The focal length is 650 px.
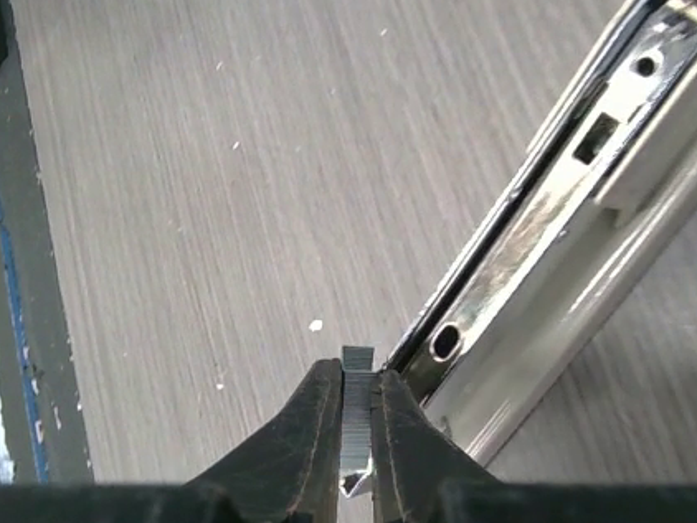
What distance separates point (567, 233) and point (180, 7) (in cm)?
21.6

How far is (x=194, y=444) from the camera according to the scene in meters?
0.271

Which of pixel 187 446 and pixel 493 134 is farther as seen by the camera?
pixel 187 446

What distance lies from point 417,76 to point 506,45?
3.0cm

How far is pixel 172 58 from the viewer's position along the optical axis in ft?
0.936

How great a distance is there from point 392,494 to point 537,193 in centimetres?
8.0

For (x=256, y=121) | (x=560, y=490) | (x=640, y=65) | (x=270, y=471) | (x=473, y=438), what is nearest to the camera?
(x=560, y=490)

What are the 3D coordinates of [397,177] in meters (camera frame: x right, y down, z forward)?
(0.015, -0.025, 0.197)

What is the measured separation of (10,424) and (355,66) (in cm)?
33.8

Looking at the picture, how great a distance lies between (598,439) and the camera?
0.151 m

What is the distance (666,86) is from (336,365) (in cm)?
8.7

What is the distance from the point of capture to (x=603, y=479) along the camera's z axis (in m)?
0.150

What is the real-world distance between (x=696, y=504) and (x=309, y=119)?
8.04 inches

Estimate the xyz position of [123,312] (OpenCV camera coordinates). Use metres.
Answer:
(-0.108, 0.025, 0.313)

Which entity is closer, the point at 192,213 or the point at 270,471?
the point at 270,471

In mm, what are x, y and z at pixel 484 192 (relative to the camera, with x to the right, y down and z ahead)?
(37, -19, 175)

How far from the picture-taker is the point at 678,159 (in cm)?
12.9

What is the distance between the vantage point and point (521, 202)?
5.38 inches

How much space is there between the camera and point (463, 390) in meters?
0.146

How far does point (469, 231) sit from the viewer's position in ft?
0.586

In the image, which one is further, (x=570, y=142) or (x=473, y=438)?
(x=473, y=438)

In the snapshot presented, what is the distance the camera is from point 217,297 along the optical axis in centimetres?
26.0

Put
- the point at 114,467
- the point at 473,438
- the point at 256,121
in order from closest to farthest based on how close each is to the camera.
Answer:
the point at 473,438, the point at 256,121, the point at 114,467
